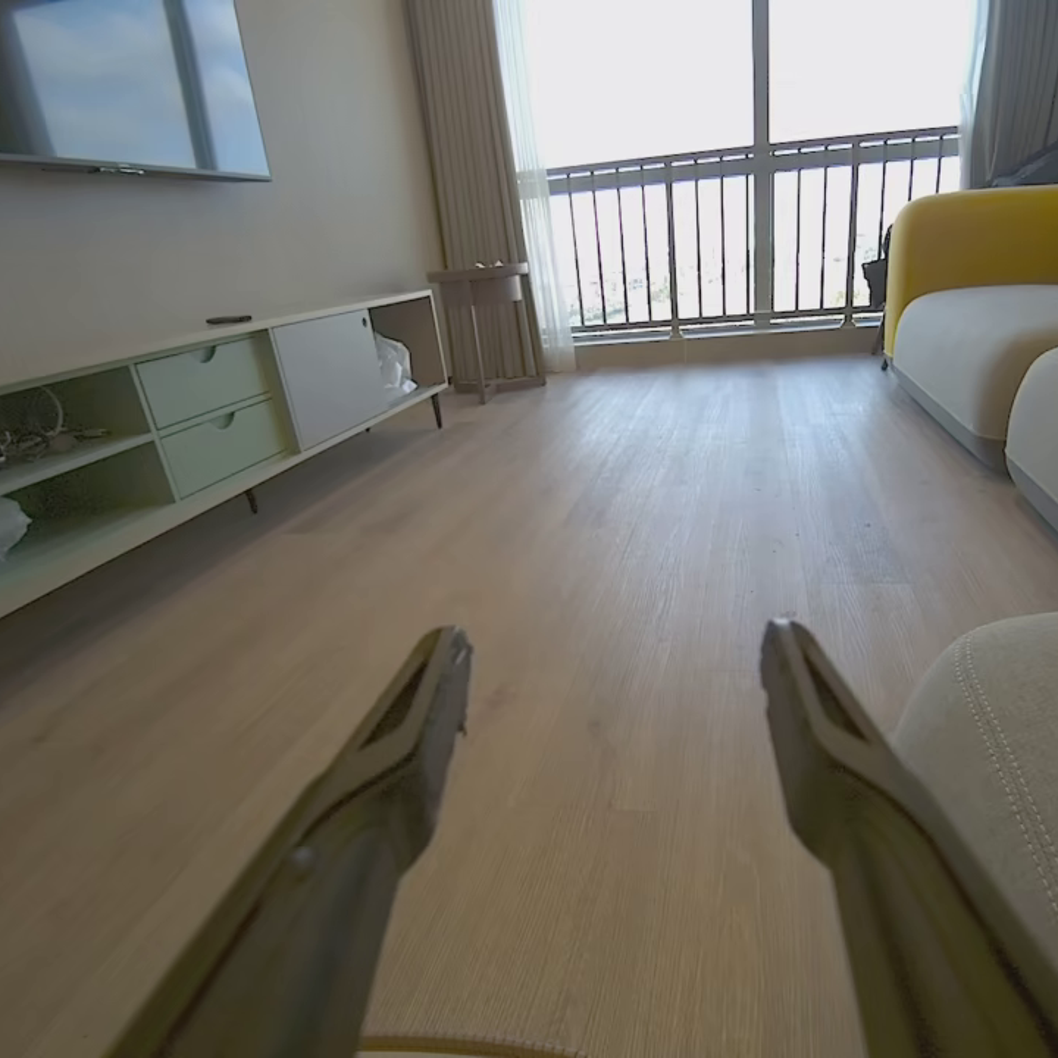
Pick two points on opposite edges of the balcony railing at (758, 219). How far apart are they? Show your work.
Real span ≈ 75.1 cm
Edge pixels: (752, 147), (769, 324)
Span in the image = √((769 − 752)² + (324 − 147)²) = 178 px
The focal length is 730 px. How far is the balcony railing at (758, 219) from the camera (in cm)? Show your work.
Distance from the camera = focal length × real span ÷ span in the image = 730 × 75.1 ÷ 178 = 308.0 cm
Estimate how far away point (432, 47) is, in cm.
299.7
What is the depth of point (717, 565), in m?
1.407
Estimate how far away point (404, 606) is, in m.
1.375
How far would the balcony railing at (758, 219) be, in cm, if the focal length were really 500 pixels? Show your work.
Distance from the camera = focal length × real span ÷ span in the image = 500 × 75.1 ÷ 178 = 211.0 cm
